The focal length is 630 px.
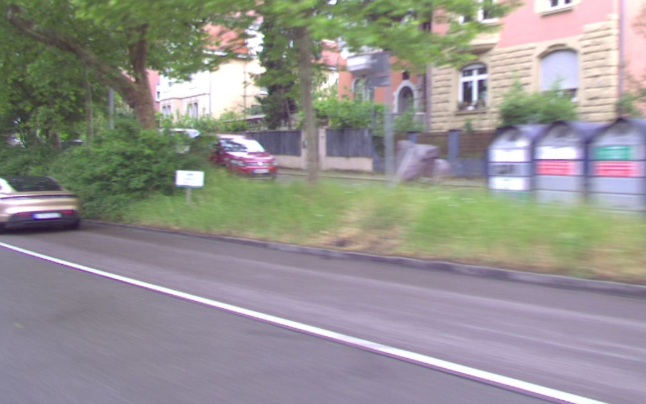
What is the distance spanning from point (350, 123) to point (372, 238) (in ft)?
60.5

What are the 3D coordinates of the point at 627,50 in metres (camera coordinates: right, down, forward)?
(10.56, -5.10, 20.22)

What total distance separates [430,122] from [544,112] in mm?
14421

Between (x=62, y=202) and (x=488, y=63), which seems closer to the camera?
(x=62, y=202)

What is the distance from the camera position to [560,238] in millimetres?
7600

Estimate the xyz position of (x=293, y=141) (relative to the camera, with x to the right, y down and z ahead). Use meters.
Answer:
(-1.44, -3.04, 32.68)

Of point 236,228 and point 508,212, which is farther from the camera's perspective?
point 236,228

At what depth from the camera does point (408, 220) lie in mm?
10295

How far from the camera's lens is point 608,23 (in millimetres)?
19855

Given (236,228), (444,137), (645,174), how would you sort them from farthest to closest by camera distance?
(444,137) > (236,228) > (645,174)

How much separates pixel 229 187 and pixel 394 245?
734cm

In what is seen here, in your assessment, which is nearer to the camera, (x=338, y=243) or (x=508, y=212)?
(x=508, y=212)

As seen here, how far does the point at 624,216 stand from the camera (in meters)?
7.85

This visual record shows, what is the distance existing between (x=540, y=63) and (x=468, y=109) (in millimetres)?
4149

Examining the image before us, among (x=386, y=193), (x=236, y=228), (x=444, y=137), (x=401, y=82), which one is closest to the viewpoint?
(x=386, y=193)

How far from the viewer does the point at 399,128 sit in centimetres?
2551

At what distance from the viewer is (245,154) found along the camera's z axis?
69.7ft

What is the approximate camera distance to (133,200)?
713 inches

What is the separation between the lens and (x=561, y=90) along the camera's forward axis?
62.7 feet

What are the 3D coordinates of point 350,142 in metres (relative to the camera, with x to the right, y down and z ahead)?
(1.28, -2.60, 28.33)

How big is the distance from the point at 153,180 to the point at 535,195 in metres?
11.2

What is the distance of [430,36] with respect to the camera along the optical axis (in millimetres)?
11632

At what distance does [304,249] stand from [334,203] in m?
1.67
